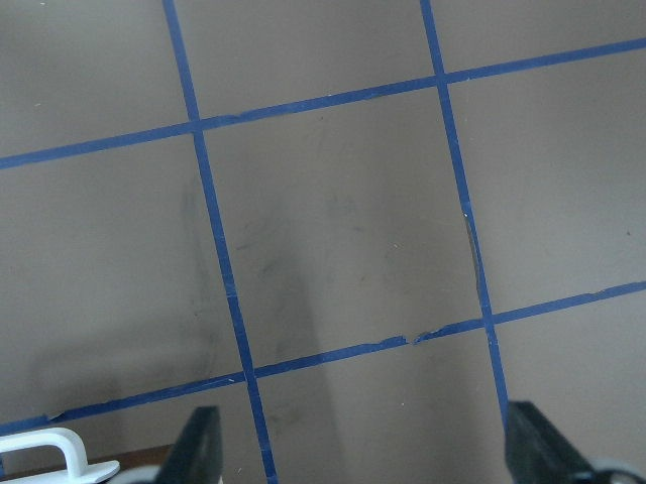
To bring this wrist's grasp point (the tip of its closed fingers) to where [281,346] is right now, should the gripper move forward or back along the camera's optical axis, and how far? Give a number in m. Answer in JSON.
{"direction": "forward", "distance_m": 0.287}

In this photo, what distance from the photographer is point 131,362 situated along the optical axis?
436 millimetres

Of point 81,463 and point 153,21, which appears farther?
point 153,21

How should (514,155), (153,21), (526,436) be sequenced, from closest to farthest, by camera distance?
1. (526,436)
2. (153,21)
3. (514,155)

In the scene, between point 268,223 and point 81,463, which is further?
point 268,223

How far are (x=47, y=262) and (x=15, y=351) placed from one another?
88 mm

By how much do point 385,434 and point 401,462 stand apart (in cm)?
3.3

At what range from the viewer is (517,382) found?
1.532ft

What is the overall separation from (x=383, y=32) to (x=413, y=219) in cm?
18.1

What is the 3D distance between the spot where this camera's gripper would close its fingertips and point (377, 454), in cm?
33.6

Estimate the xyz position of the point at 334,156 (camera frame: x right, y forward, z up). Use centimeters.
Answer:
(0.6, 44.6, 7.9)

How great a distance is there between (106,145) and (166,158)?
0.06 metres

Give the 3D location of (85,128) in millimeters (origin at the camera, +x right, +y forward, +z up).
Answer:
(-223, 427, 102)

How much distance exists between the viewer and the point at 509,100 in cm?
45.8

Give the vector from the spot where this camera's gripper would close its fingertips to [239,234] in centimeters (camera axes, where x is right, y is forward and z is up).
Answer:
(-9.5, 28.1, 6.4)

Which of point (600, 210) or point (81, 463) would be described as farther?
point (600, 210)

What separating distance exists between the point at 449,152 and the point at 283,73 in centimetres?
17.7

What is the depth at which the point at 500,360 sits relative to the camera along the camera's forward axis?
46.5 centimetres

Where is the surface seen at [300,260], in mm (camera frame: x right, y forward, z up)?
(-27, 446, -21)

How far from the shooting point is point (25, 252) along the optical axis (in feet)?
1.40

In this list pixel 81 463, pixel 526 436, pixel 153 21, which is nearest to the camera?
pixel 526 436

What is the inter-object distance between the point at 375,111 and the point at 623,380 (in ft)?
1.22

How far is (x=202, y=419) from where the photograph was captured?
0.13 metres

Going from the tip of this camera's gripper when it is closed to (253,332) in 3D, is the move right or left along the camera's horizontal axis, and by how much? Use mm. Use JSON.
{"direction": "left", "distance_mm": 82}

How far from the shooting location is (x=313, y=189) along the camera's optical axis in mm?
445

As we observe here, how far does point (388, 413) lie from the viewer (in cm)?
45.7

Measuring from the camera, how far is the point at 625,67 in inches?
18.37
